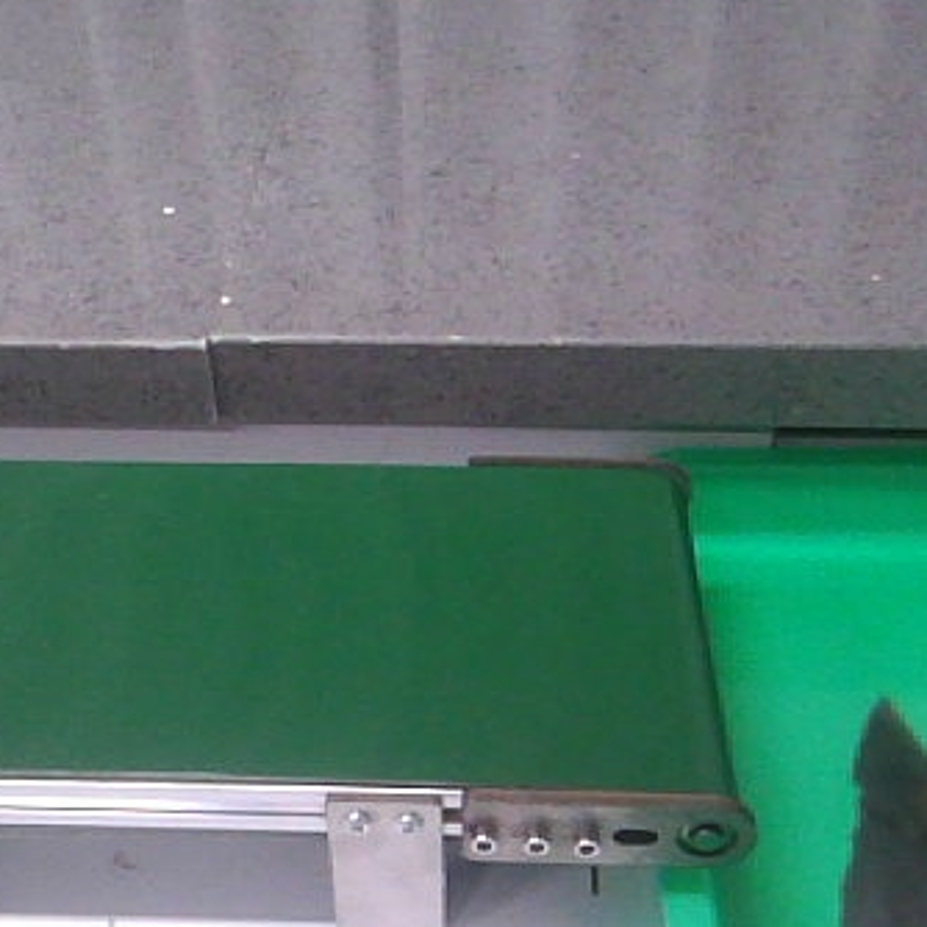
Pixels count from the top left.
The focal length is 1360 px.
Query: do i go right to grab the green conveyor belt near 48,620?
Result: no
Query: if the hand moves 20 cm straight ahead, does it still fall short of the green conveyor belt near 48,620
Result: yes
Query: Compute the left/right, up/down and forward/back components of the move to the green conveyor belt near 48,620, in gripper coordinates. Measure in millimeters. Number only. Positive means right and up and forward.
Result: (-110, -121, 304)
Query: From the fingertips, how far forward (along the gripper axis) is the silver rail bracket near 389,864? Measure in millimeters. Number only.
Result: 242
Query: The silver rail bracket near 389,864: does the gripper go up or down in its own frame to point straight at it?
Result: down
